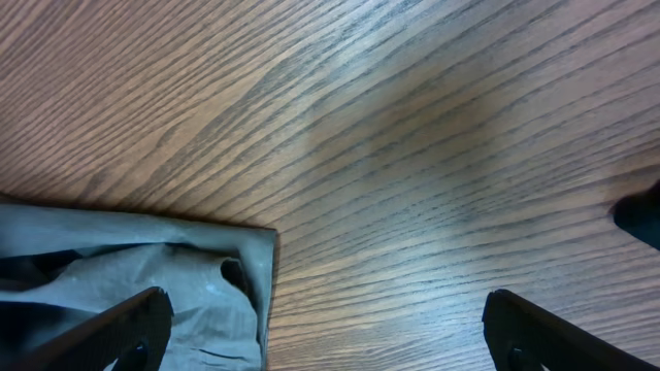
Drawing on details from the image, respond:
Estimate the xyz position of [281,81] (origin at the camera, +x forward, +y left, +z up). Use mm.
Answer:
(181, 25, 55)

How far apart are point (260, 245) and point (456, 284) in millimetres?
123

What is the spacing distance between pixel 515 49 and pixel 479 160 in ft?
0.175

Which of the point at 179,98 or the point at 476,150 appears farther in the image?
the point at 179,98

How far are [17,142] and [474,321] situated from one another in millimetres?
339

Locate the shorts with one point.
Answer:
(135, 278)

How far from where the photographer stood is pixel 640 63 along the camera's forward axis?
142mm

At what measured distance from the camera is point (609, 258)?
172 millimetres

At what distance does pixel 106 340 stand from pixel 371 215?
5.76 inches

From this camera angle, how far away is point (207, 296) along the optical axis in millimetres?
227

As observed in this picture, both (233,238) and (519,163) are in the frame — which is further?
(233,238)

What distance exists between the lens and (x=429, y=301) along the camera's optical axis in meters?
0.206

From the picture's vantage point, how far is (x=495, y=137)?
0.542 feet

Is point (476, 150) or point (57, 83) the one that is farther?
point (57, 83)

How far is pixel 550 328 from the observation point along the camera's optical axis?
0.069 metres

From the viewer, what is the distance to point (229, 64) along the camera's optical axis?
0.606 ft

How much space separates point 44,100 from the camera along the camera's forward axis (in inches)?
8.80

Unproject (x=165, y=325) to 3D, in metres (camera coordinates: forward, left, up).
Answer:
(0.094, 0.046, -0.040)
